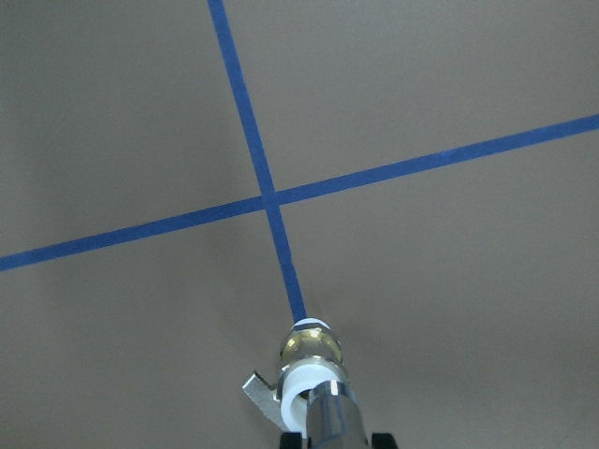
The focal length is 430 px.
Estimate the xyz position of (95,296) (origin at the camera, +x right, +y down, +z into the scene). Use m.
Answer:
(-0.138, 0.050, 0.292)

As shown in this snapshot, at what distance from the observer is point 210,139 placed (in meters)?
0.282

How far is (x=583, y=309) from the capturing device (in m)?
0.280

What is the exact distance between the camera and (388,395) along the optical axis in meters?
0.290

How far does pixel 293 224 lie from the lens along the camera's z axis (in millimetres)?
284

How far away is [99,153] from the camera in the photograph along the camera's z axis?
11.22 inches

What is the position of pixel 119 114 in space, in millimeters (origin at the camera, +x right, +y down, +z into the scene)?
(-118, -71, 283)

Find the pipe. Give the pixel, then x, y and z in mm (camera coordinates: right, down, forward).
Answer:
(330, 422), at (11, 71, 154)

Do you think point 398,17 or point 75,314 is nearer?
point 398,17

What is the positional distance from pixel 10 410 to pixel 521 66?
0.413 meters

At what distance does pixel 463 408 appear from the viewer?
0.288 metres

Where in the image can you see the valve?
(308, 348)

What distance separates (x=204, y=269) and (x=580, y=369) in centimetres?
25.7

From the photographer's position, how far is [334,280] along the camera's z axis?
285mm

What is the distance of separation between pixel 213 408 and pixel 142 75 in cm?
22.7

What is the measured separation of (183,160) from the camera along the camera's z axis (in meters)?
0.283
